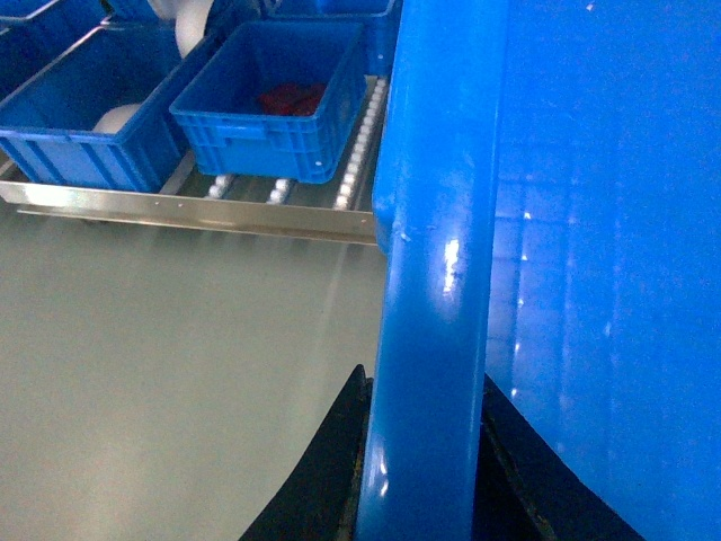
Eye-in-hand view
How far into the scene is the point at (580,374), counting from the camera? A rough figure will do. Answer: ~21 cm
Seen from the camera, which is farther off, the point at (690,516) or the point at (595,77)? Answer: The point at (595,77)
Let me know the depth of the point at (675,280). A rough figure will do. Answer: ~21 cm
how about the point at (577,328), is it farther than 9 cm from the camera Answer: Yes
